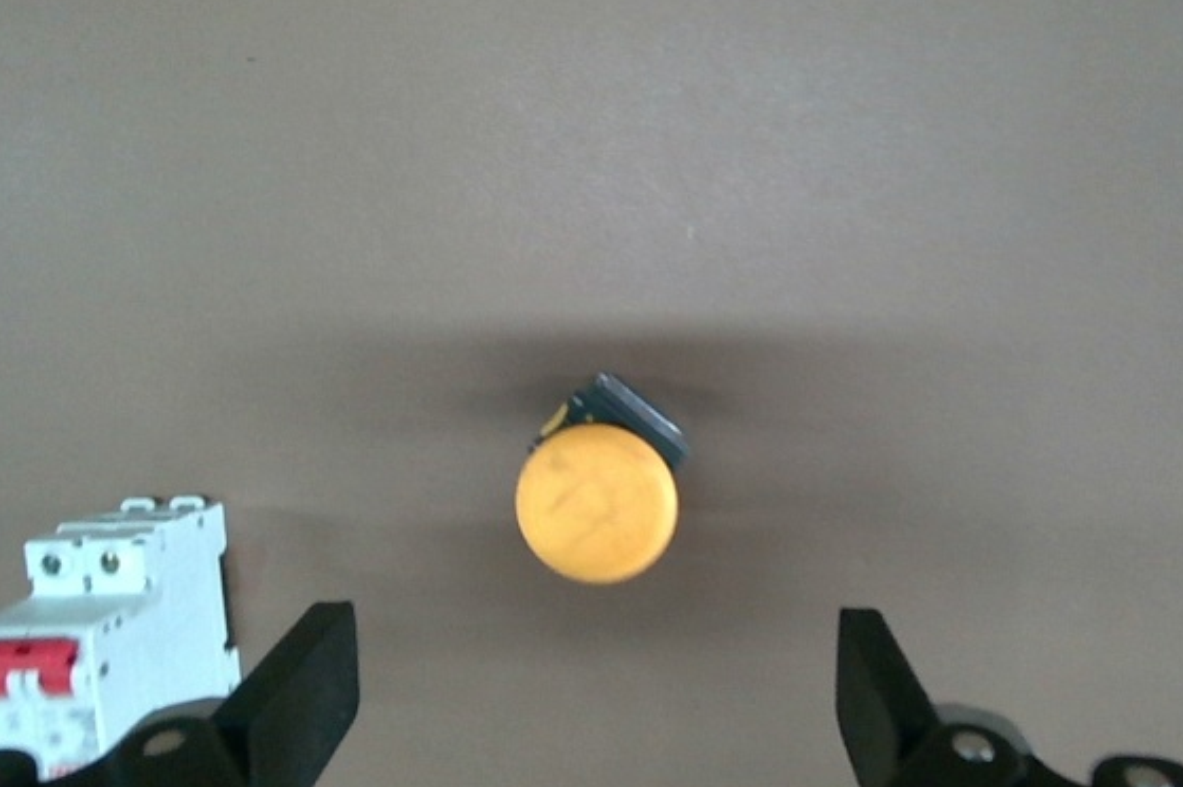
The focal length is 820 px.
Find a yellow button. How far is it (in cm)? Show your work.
Location: (595, 502)
Opposite edges: (538, 436), (670, 542)
Span in the image = √((670 − 538)² + (542 − 436)²) = 169 px
True span ≈ 4.1 cm
Depth = focal length × true span / span in the image = 820 × 4.1 / 169 = 19.9 cm
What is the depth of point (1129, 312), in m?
0.266
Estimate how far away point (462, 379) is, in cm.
27.2
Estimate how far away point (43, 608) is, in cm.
22.9
